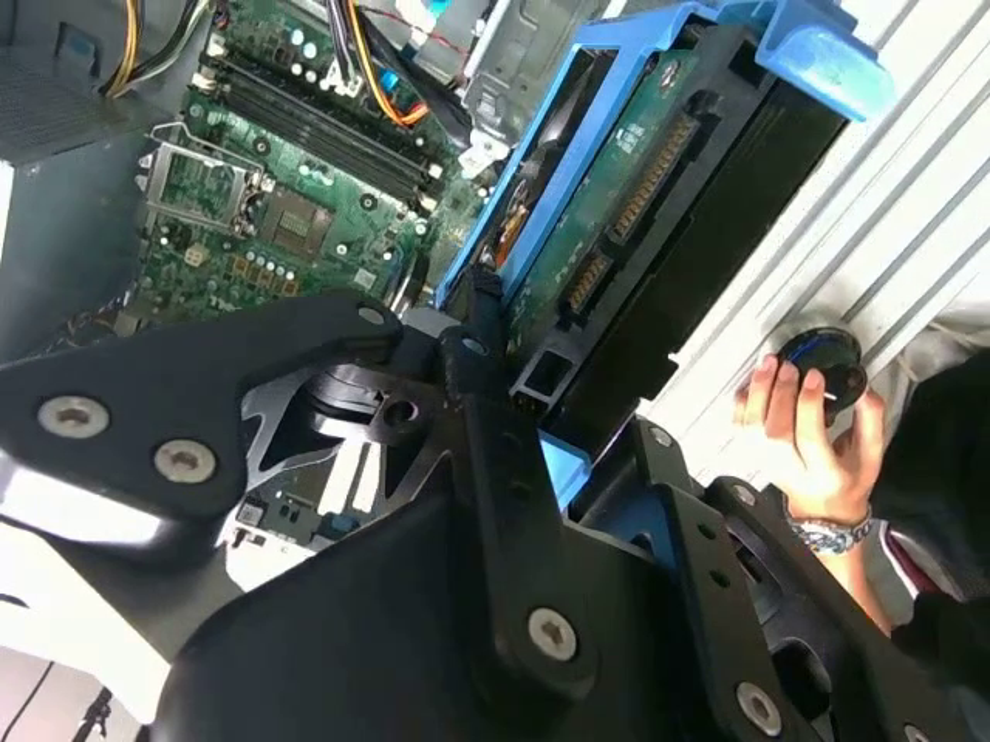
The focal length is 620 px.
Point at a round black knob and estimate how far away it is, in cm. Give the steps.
Location: (823, 359)
Edges: (803, 331), (855, 400)
Span in pixels = sqrt((855 - 803)**2 + (400 - 331)**2) = 86 px
True span ~ 6.0 cm
Depth = focal length * true span / span in pixels = 620 * 6.0 / 86 = 43.3 cm
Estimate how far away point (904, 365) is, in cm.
70.6
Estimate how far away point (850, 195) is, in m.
0.420
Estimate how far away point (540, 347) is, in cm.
11.6
